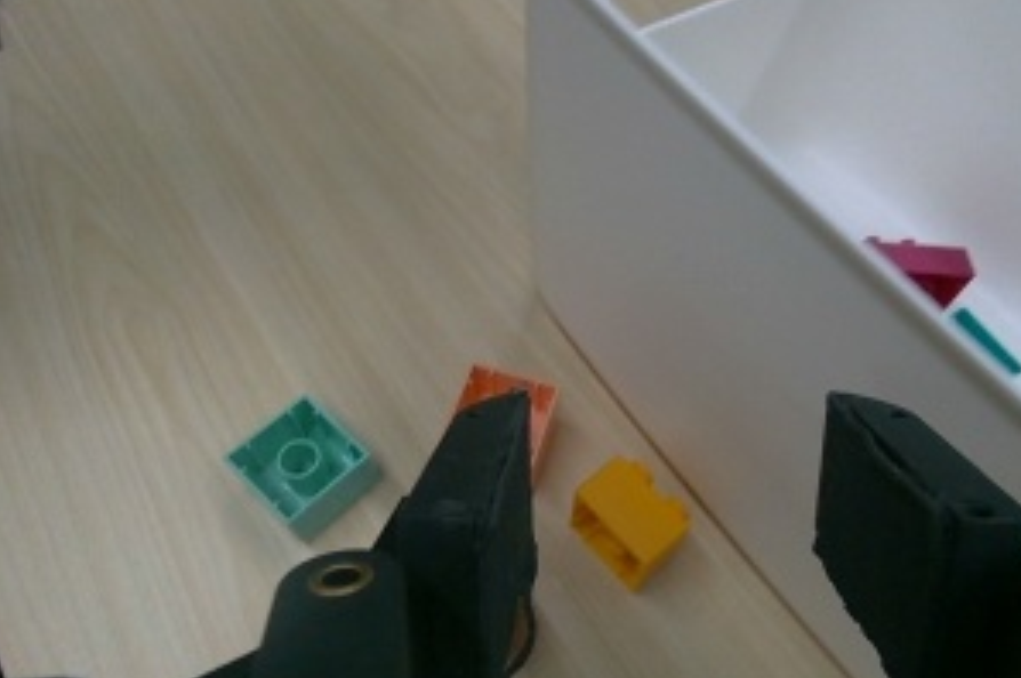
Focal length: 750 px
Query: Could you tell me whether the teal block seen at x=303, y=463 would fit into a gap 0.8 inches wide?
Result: no
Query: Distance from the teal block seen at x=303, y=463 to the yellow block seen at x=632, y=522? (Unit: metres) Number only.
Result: 0.11
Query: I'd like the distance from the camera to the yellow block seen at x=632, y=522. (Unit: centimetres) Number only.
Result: 22
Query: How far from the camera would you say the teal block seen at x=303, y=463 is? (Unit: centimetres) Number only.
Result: 24
